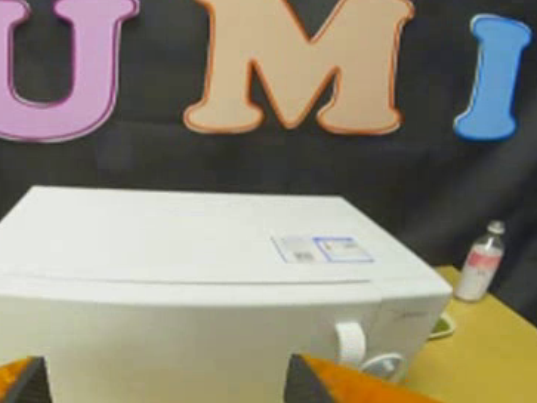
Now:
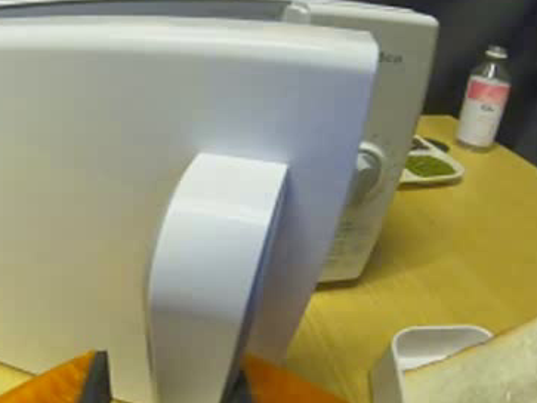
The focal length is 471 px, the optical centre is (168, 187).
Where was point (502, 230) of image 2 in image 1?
[483, 375]
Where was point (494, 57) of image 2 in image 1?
[494, 231]
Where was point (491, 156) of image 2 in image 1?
[480, 306]
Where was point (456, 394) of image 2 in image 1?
out of view
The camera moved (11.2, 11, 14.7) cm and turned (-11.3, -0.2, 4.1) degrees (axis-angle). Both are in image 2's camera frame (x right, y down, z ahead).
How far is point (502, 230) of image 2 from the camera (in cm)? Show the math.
Match in image 1: (483, 375)
Lens distortion: too large to triangulate
Depth ≈ 39.5 cm
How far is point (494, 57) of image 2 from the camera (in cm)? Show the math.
Match in image 1: (494, 231)
Lens distortion: too large to triangulate
Depth ≈ 52.7 cm
